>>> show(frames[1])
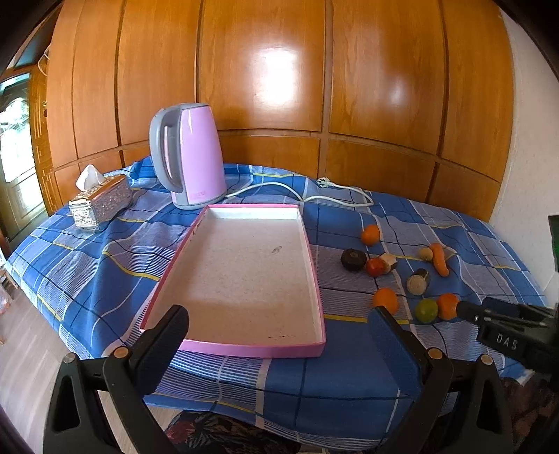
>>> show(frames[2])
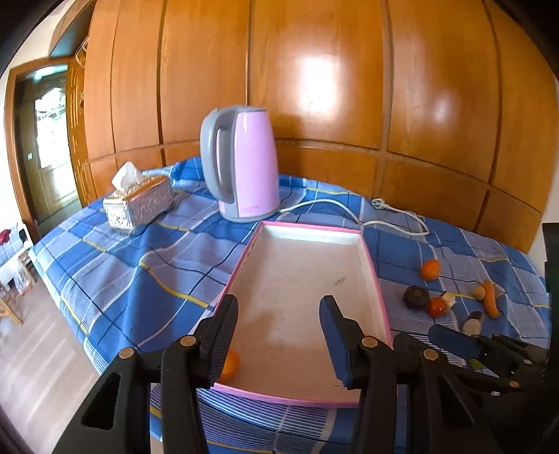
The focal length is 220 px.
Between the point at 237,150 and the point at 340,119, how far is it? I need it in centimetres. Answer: 30.2
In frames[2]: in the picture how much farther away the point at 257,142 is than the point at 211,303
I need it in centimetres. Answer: 12.1
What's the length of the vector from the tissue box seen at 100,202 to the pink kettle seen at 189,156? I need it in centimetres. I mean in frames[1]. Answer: 26.0
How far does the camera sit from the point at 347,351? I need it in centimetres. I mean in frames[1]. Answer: 19.7
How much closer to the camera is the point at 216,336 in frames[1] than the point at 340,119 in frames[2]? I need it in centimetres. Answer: 27.0
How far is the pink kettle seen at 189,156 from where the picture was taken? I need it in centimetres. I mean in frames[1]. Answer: 39.7
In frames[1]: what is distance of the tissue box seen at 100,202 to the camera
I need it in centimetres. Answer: 38.2
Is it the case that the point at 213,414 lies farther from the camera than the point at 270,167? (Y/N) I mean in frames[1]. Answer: N.
